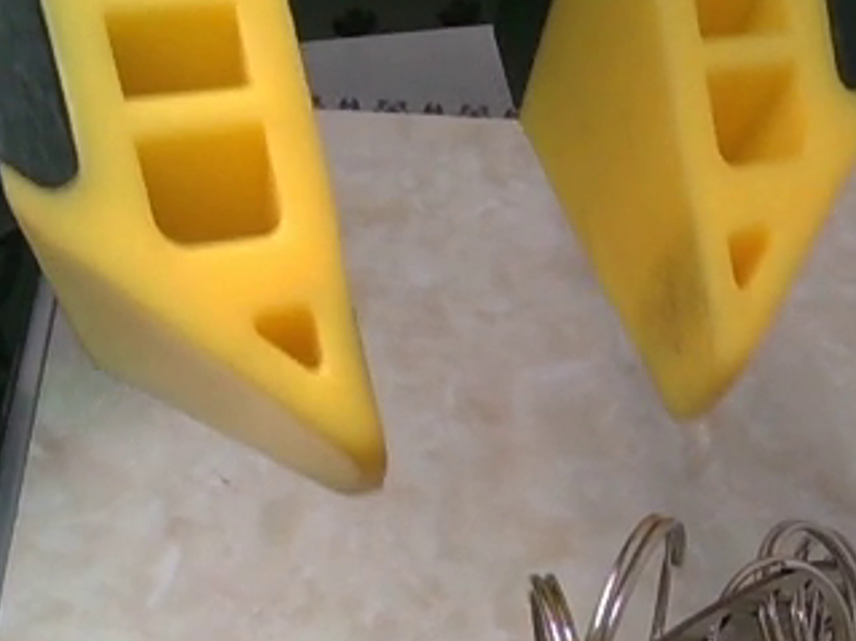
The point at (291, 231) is 292 mm above the tabletop.
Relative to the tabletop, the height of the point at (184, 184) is 292 mm.
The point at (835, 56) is 304 mm above the tabletop.
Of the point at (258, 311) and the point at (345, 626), the point at (258, 311) is higher.
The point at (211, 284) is 289 mm above the tabletop.
